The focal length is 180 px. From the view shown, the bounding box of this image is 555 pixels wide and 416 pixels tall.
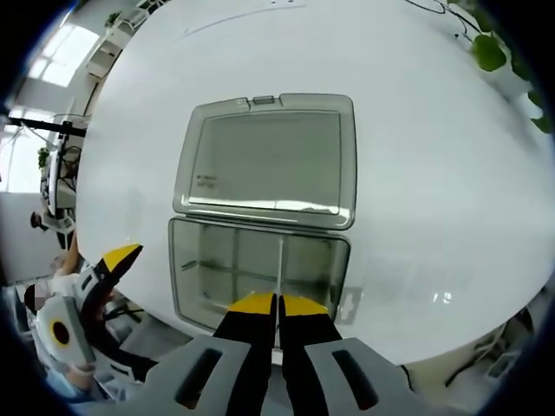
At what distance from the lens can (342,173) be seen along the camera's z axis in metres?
0.137

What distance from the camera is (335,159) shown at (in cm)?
14.0

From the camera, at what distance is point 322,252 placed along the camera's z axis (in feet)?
0.551

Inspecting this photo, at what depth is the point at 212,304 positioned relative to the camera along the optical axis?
0.650 feet

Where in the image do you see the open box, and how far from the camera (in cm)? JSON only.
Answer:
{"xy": [209, 261], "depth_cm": 19.6}

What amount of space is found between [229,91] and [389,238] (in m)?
0.246

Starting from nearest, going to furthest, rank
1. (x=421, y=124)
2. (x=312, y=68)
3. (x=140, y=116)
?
(x=421, y=124), (x=312, y=68), (x=140, y=116)

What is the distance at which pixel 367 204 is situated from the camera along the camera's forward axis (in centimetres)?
15.8

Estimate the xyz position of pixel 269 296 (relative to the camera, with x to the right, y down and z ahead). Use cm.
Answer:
(-0.5, 5.1, 10.2)

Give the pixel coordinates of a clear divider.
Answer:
(279, 269)

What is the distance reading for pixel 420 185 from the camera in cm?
14.4

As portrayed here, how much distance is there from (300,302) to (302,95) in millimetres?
160

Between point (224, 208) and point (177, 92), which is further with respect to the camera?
point (177, 92)

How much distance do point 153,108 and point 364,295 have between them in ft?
1.318

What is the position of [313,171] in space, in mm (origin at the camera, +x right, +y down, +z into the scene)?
(29, -33, 144)

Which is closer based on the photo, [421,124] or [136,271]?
[421,124]

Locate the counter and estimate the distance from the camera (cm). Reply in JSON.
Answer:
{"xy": [434, 173], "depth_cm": 13.9}

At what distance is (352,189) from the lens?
0.128 m

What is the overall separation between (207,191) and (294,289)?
129 millimetres

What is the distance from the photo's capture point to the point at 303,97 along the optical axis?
0.139m
